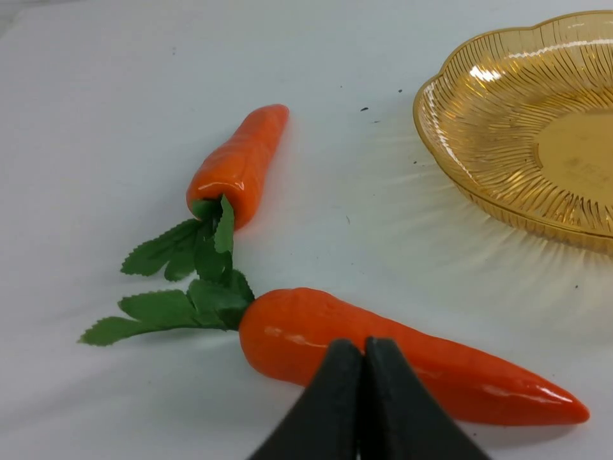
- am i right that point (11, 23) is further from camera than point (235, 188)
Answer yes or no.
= Yes.
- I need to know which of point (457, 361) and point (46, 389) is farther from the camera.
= point (46, 389)
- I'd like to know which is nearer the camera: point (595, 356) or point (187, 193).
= point (595, 356)
